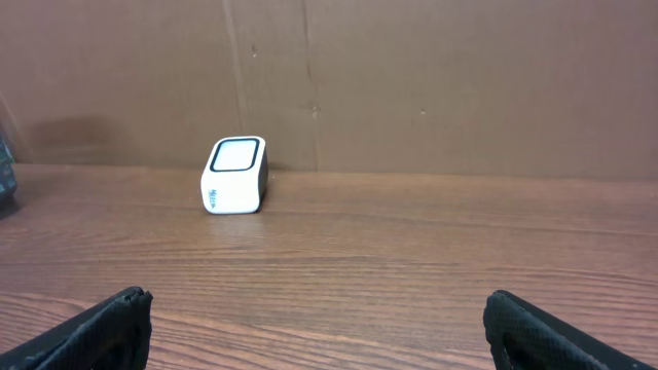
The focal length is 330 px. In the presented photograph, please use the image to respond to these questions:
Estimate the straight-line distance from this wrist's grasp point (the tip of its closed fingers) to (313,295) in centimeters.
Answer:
27.3

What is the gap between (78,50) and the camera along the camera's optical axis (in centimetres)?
66.8

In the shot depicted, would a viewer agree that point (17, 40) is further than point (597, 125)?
Yes

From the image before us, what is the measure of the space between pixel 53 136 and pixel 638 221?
1.118m

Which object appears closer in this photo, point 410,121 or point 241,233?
point 241,233

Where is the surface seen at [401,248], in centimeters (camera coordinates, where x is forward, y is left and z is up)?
(41.7, -9.4, -8.1)

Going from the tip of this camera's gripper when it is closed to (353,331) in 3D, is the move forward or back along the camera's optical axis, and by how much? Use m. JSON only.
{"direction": "forward", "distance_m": 0.214}

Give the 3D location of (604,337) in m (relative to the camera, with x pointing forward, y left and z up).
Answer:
(0.286, -0.241, -0.133)

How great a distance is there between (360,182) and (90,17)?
60.2cm

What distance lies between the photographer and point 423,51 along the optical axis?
1.746ft

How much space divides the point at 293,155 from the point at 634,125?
563 mm

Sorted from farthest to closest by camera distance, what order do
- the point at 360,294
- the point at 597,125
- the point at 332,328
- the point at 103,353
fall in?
the point at 597,125 → the point at 360,294 → the point at 332,328 → the point at 103,353

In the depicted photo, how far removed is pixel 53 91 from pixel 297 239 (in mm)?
682

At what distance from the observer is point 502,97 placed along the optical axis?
0.534 meters

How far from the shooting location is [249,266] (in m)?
0.404

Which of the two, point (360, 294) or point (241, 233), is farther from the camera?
point (241, 233)

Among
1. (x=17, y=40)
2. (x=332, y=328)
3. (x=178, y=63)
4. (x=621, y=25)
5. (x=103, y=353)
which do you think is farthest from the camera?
(x=17, y=40)

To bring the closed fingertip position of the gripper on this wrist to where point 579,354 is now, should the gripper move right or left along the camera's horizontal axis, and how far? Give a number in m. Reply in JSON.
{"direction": "right", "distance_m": 0.048}

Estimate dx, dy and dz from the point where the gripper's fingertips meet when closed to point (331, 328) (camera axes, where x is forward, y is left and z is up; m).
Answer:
(0.219, -0.006, -0.102)

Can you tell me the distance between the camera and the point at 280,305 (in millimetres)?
343

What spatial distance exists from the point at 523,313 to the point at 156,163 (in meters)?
0.794

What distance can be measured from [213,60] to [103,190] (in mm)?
331

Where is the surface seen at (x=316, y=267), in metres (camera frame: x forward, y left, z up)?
(0.394, 0.012, -0.099)

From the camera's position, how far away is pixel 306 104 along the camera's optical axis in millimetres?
609

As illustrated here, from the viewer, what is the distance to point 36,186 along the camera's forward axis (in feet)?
2.230

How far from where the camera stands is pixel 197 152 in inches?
27.77

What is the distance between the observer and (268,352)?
29.5 cm
